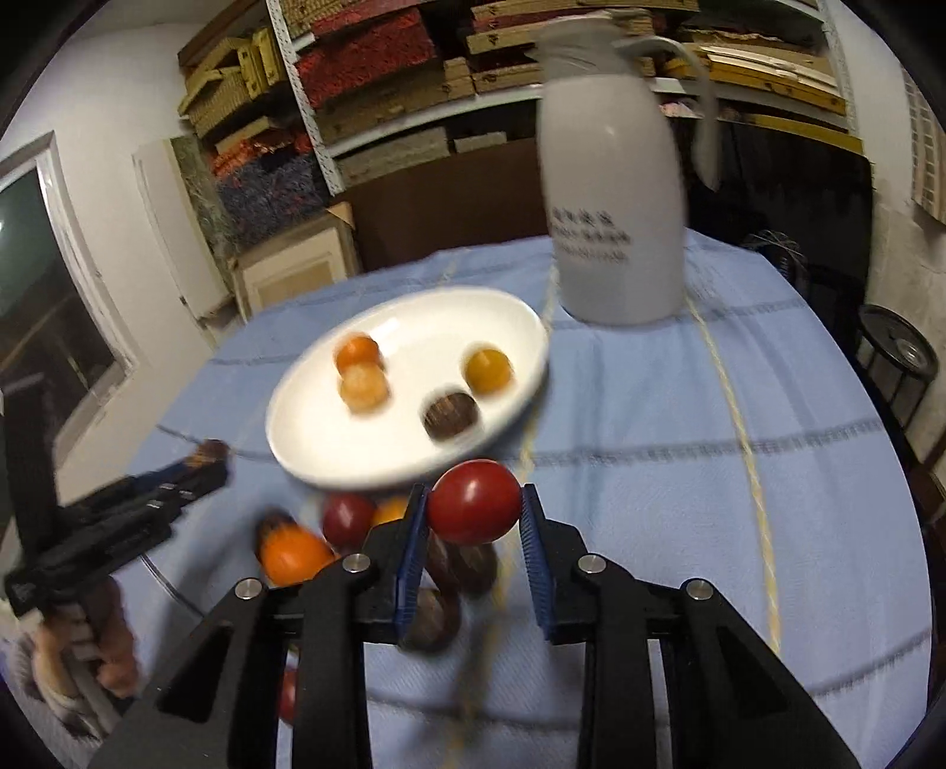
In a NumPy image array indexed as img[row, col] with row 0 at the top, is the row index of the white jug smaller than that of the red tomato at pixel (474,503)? yes
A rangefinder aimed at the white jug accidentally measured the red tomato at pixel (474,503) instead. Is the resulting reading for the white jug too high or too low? too low
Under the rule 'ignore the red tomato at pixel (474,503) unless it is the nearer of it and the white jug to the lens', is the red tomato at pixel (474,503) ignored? no
